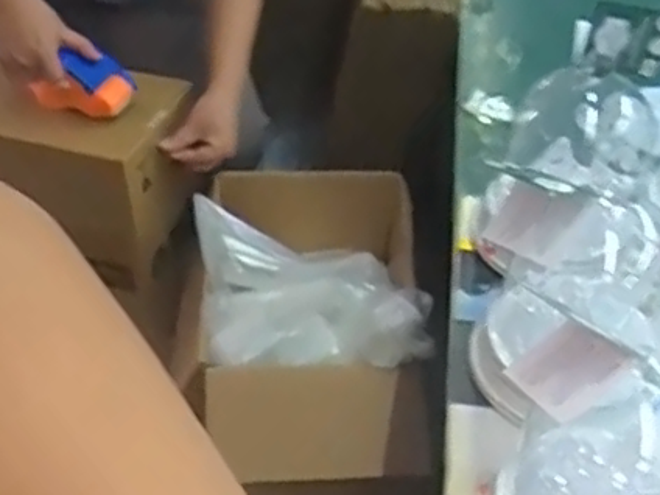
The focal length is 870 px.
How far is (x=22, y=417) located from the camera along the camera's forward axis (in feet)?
0.53

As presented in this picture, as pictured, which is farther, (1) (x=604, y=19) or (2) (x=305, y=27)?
(2) (x=305, y=27)

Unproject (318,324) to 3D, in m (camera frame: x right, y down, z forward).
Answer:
(-0.016, 0.104, 1.166)

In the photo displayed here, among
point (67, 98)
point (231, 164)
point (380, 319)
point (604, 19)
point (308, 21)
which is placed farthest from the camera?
point (308, 21)

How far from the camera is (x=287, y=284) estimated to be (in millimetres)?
1156

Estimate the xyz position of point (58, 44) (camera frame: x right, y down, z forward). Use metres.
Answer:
(-0.359, -0.269, 1.136)

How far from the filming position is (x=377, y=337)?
41.88 inches

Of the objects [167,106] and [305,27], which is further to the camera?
[305,27]

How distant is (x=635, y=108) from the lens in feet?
2.56

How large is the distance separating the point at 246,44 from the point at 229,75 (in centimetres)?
5.6

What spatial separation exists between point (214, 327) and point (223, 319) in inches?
0.61

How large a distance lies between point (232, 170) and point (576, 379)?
33.97 inches

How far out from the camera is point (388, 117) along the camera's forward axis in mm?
1553

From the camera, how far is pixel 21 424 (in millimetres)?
160

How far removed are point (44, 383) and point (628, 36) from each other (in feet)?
2.22

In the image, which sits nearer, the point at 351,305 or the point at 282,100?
the point at 351,305

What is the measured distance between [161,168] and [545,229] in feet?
2.34

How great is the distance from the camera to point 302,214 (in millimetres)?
1357

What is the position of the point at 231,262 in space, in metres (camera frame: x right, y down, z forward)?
(-0.129, 0.019, 1.127)

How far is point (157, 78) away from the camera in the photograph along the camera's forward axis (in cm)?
123.3

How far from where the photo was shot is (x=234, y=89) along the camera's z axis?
1204 millimetres

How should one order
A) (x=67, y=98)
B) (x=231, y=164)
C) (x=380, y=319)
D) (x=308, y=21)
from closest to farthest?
(x=380, y=319), (x=67, y=98), (x=231, y=164), (x=308, y=21)

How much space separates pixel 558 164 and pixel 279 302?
442mm
